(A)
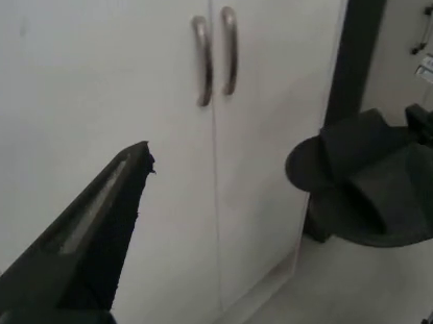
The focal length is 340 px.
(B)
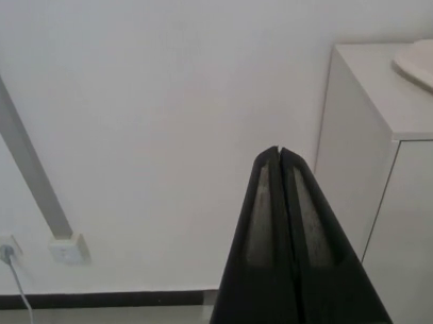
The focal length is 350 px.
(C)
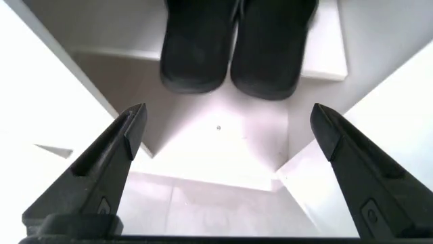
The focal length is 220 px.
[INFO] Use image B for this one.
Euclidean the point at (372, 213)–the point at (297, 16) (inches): 11.9
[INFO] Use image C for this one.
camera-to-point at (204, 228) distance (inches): 17.3
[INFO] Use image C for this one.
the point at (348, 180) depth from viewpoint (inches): 3.7
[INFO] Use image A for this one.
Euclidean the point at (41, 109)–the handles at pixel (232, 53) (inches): 6.4
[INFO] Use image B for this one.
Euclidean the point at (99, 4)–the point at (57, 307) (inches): 28.3
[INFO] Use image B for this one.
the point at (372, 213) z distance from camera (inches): 13.7
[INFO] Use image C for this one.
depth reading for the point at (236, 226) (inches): 17.4
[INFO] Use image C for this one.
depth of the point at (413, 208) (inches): 2.6
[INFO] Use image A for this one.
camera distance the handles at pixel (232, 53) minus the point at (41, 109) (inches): 3.5
